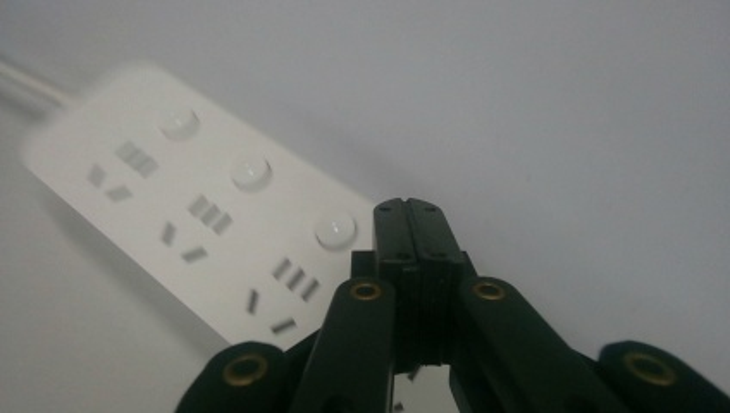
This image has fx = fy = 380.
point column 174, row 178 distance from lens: 0.137 metres
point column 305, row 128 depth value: 0.183 metres
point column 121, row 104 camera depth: 0.151 metres
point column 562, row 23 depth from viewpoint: 0.212 metres
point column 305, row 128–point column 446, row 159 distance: 0.070 metres
